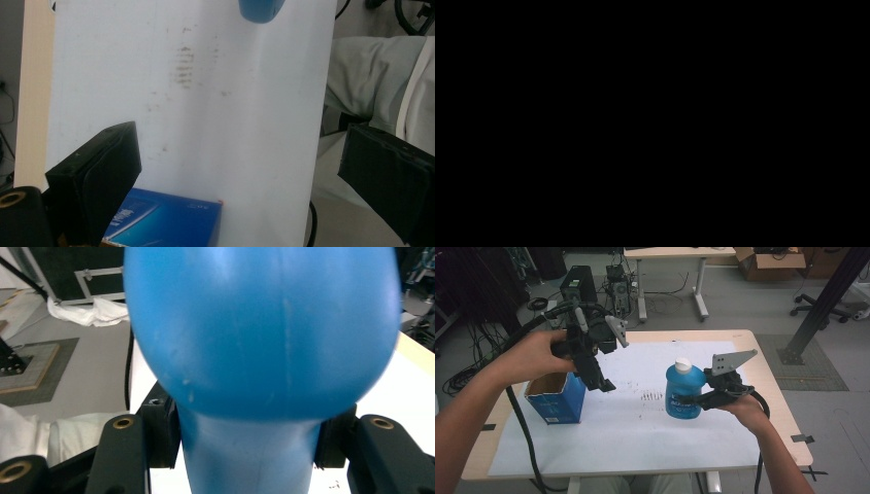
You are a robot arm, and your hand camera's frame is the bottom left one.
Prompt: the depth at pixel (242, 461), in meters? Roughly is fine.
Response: 0.06 meters

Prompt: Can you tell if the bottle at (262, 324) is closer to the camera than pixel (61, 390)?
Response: Yes

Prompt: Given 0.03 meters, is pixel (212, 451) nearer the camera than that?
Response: No

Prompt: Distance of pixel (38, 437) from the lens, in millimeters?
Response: 417 millimeters

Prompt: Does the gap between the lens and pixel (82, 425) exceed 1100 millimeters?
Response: No

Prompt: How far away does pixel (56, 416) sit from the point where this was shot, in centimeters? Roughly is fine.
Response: 114 centimeters

